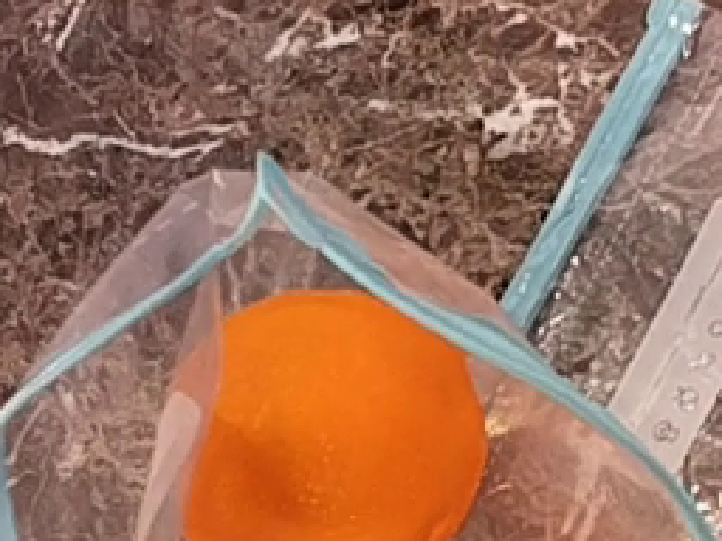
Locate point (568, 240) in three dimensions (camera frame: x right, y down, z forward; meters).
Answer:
(0.063, -0.009, 0.291)

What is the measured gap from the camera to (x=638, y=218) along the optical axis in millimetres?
288

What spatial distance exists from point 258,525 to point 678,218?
16.2 cm

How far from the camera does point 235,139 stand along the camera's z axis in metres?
0.382

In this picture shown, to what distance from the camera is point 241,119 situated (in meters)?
0.385

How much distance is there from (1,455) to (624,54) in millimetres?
249

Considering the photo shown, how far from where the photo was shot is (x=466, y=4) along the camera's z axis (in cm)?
35.3

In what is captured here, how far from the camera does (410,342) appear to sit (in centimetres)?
20.3

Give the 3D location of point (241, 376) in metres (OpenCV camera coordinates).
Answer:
(-0.024, 0.021, 0.195)

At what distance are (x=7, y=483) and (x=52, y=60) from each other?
1.239 ft

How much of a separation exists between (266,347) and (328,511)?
3.6 cm

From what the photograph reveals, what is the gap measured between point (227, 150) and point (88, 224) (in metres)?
0.074

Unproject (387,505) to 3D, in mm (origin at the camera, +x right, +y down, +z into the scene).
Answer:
(5, 48, 195)

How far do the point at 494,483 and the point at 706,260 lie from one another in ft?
0.298

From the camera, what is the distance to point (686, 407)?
26.0 cm

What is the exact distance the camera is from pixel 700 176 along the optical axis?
28.3cm

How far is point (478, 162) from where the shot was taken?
32.4 cm

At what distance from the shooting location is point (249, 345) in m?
0.199
